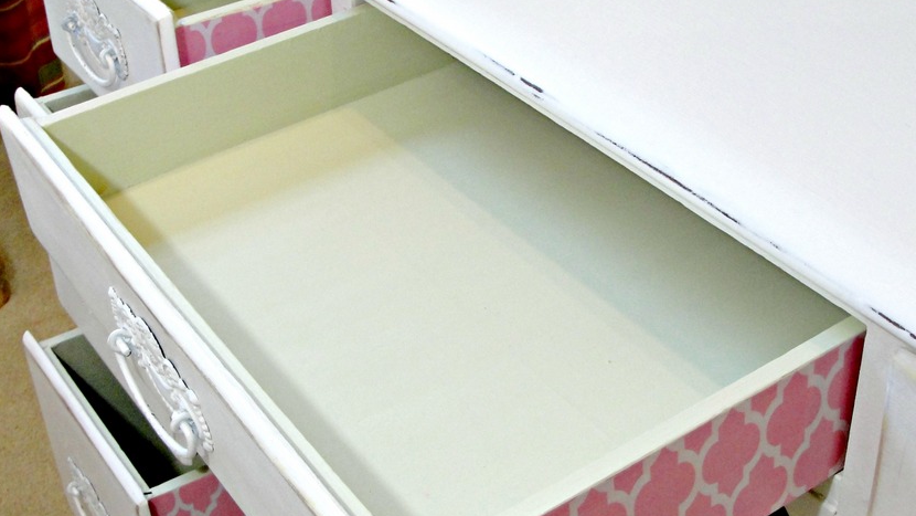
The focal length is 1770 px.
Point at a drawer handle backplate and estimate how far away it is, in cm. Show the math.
Pixel: (160, 382)
Edges: (109, 292), (198, 453)
Size in pixels = √((198 − 109)² + (453 − 292)²) = 184 px
Actual size ≈ 11.5 cm
Depth = focal length × actual size ÷ size in pixels = 1770 × 11.5 ÷ 184 = 110.6 cm
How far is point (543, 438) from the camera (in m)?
1.06
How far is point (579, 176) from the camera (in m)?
1.27
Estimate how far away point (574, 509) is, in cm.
94.1
